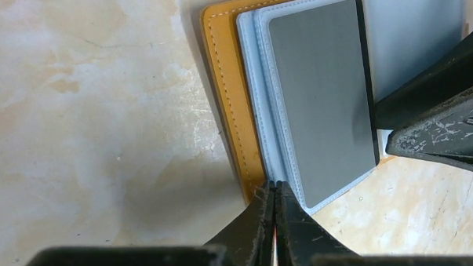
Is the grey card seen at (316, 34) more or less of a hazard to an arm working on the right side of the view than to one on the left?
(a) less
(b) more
b

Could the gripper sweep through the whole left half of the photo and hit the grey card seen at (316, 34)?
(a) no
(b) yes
a

